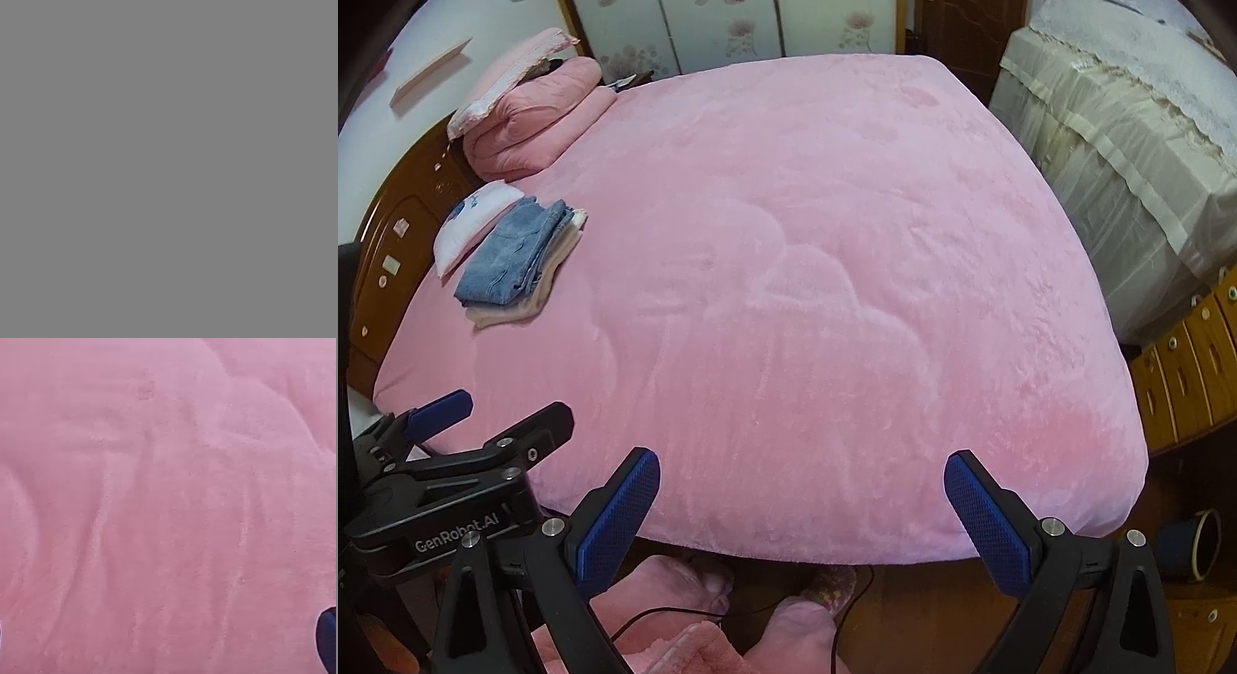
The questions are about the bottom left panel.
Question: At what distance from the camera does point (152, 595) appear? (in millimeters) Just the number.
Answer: 464

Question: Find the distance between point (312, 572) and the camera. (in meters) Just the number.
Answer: 0.473

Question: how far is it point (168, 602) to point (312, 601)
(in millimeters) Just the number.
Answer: 188

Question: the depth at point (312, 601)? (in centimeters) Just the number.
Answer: 45.6

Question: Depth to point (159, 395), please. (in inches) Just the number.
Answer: 23.8

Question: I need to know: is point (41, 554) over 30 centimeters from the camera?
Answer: Yes

